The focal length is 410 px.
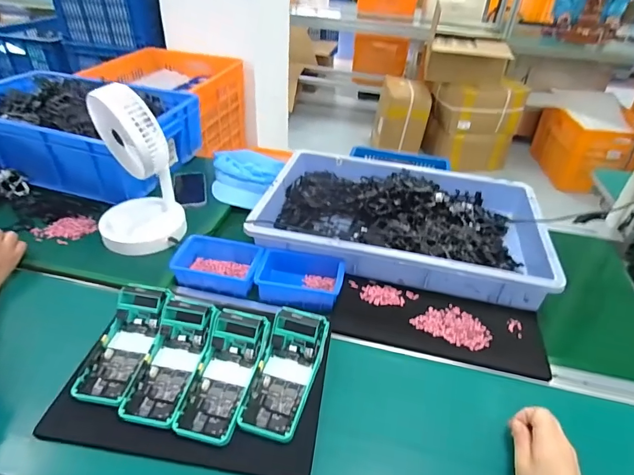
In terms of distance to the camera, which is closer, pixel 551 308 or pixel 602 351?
pixel 602 351

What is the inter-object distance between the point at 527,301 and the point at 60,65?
2304 mm

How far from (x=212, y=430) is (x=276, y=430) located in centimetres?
8.0

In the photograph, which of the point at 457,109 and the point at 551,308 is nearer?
the point at 551,308

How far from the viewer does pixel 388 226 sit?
0.830 meters

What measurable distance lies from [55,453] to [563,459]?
65.4 centimetres

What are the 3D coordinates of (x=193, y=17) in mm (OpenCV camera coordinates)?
(-524, -936, 1754)

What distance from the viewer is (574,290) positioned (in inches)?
43.50

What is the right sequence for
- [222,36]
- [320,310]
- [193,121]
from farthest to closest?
[222,36] → [193,121] → [320,310]

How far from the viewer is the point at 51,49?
2.021 m

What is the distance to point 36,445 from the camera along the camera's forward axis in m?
0.565

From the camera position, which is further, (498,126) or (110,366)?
(498,126)

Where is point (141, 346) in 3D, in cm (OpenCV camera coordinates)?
(-26.5, 16.4, 62.4)

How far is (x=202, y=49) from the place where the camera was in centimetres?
186.2

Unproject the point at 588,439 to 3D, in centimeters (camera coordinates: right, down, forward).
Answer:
(46.5, 34.5, 70.7)

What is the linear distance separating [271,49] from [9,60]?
1.241 meters

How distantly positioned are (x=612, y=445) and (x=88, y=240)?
100.1 centimetres

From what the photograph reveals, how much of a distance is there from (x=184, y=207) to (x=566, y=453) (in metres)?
0.762

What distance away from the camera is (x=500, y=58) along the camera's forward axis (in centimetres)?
239.6

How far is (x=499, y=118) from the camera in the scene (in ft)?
8.364

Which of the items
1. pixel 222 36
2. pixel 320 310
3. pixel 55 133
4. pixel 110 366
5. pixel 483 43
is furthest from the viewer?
pixel 483 43

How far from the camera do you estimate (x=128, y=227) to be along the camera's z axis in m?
0.828

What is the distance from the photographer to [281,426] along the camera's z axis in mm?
520
